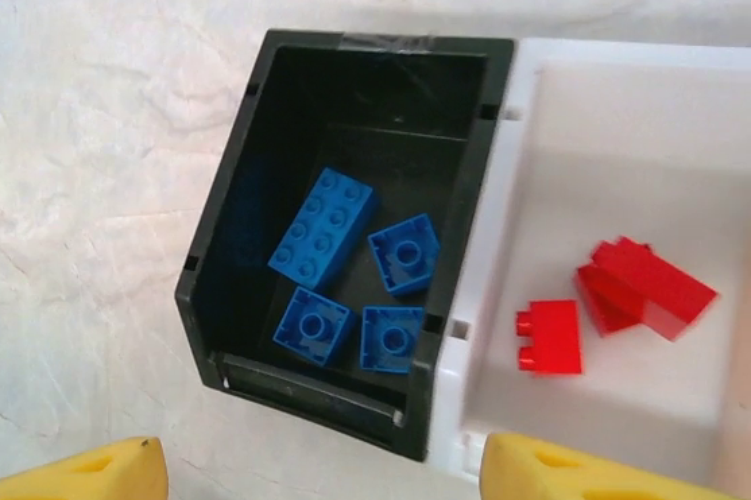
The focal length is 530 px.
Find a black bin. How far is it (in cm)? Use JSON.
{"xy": [393, 112], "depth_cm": 29.0}
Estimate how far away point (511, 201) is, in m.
0.209
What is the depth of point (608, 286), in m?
0.218
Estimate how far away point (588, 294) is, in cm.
23.4
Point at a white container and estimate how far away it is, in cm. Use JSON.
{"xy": [623, 139], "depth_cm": 24.4}
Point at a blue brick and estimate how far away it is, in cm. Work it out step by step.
Location: (324, 233)
Endpoints: (296, 280), (355, 181)
Size in pixels = sqrt((355 - 296)^2 + (280 - 181)^2) = 115 px
Actual size ≈ 6.2 cm
Depth = focal length * actual size / size in pixels = 530 * 6.2 / 115 = 28.6 cm
